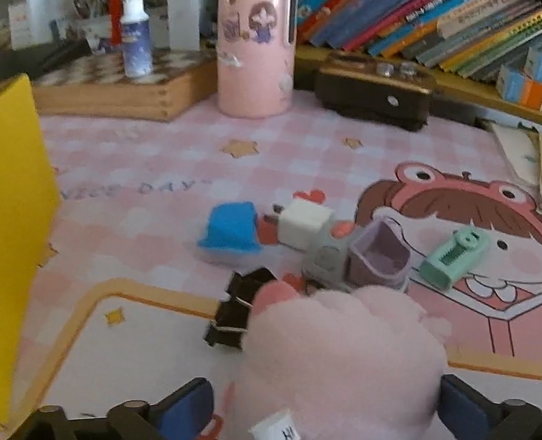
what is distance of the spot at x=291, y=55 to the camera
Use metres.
0.402
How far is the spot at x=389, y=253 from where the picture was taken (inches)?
8.2
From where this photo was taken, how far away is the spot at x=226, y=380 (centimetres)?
18.4
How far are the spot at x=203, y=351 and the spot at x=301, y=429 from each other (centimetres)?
11.1
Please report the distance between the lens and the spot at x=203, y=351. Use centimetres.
19.8
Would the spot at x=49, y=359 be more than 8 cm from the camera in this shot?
yes
